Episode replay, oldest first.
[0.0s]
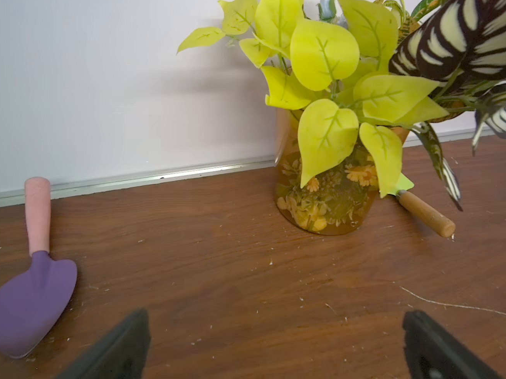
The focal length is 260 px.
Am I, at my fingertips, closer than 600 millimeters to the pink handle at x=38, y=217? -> yep
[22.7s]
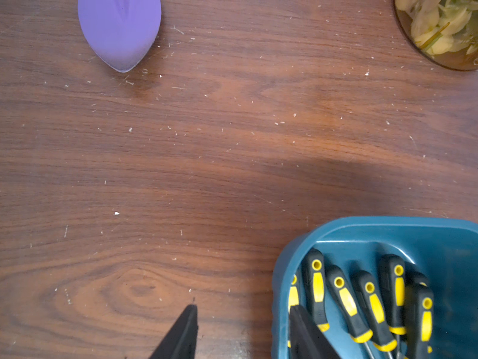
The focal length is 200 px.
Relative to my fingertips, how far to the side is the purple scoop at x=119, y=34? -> left: 108 millimeters
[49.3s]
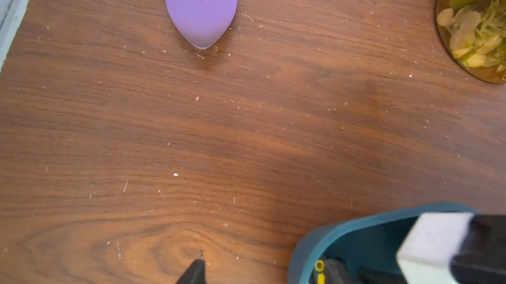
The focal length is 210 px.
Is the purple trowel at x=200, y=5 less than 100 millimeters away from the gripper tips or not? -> nope
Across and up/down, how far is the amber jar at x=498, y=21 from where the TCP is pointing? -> right: 242 millimeters and up: 96 millimeters
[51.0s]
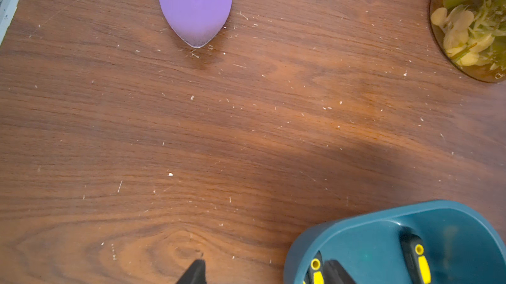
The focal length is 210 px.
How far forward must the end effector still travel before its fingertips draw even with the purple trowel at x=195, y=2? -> approx. 193 millimeters
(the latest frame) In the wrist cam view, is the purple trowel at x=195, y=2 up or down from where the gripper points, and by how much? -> up: 111 millimeters
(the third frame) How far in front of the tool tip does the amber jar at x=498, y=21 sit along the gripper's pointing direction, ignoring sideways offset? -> approx. 185 millimeters
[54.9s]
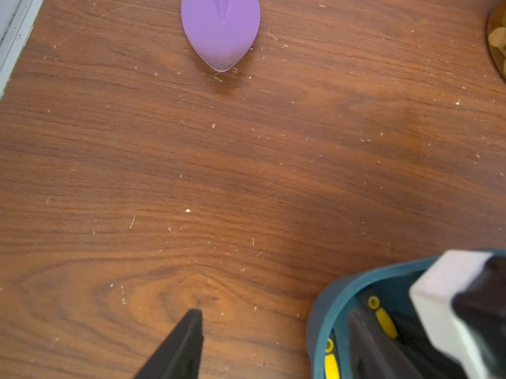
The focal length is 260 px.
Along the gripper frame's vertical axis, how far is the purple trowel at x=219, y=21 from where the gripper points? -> up: 92 millimeters
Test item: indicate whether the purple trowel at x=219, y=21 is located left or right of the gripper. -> left
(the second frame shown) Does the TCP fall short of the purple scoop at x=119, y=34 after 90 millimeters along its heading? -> yep
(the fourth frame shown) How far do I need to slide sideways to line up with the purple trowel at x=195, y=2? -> left: 68 millimeters
